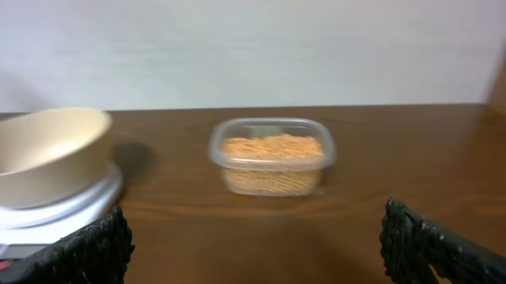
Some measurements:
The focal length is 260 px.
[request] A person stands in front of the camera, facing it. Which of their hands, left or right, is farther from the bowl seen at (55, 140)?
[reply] left
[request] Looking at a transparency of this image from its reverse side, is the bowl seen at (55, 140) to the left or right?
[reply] right
